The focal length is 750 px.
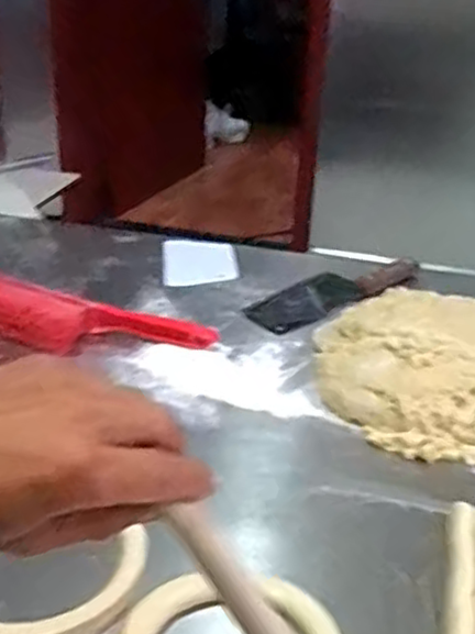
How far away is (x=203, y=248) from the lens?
118.0cm

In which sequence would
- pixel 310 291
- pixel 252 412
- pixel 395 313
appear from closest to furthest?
pixel 252 412 < pixel 395 313 < pixel 310 291

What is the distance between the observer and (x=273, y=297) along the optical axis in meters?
1.04

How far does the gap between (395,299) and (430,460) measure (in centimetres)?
25.5

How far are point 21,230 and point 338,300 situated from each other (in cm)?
55.9

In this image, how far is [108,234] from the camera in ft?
4.02

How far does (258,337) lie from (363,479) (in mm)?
275

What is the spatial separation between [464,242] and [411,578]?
2.32m

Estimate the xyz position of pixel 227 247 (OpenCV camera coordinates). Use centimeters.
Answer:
(-1.7, -10.9, 117.2)

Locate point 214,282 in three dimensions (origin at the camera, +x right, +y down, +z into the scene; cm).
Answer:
(-3.3, -4.9, 107.4)

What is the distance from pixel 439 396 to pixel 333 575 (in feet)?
0.75

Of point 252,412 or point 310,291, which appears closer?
point 252,412

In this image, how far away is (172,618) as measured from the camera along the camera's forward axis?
1.872ft

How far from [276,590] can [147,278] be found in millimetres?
585

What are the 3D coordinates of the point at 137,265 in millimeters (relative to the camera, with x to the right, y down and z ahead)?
(-148, -77, 1105)

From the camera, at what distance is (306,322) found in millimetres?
982

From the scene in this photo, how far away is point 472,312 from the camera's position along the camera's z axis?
924 mm

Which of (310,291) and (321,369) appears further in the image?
(310,291)

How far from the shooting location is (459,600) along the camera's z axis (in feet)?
1.92

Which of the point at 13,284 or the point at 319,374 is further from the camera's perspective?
the point at 13,284

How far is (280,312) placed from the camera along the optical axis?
1006 millimetres

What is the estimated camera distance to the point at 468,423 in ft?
2.52

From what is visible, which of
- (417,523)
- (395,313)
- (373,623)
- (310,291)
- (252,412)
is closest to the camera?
(373,623)
